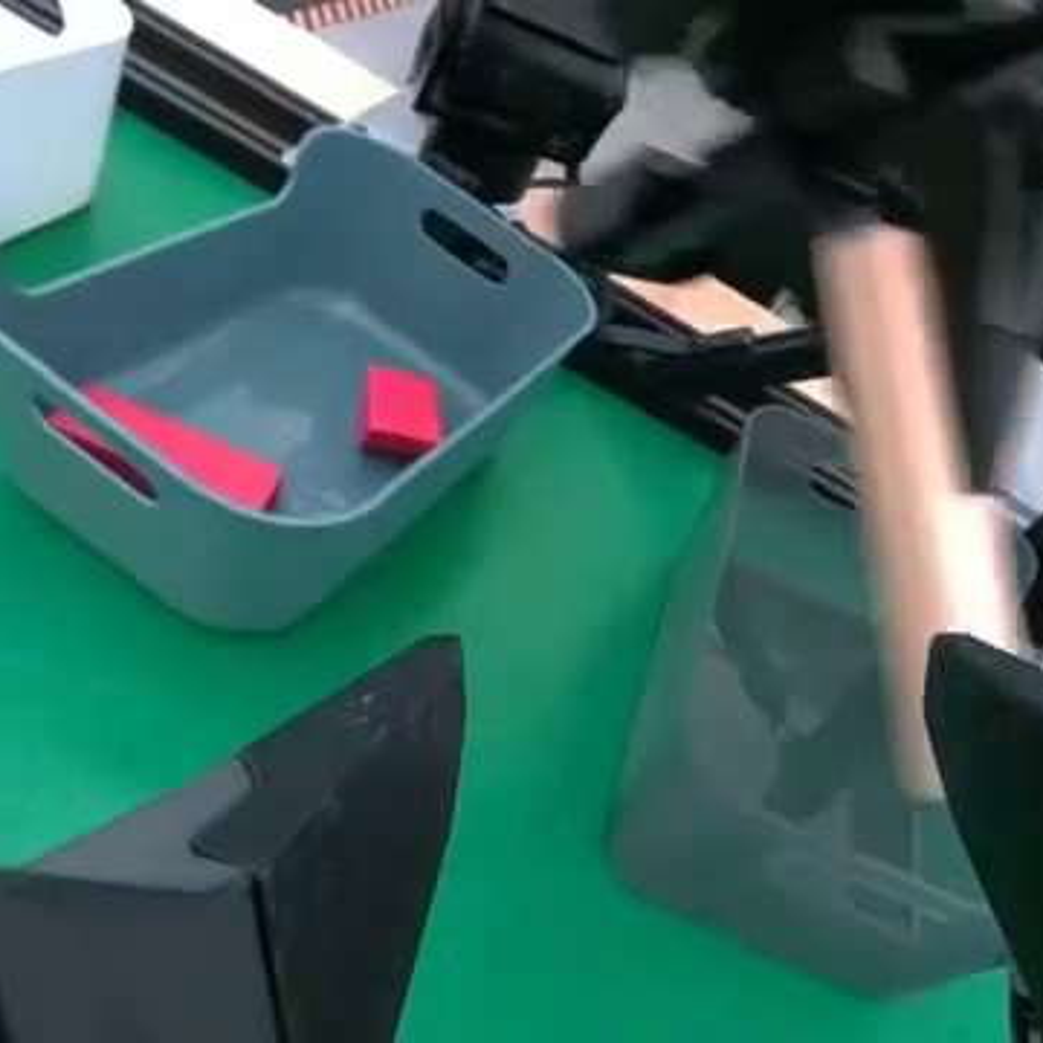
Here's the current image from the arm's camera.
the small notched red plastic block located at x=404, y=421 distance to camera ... 37.0 centimeters
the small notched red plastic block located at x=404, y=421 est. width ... 3.2 centimeters
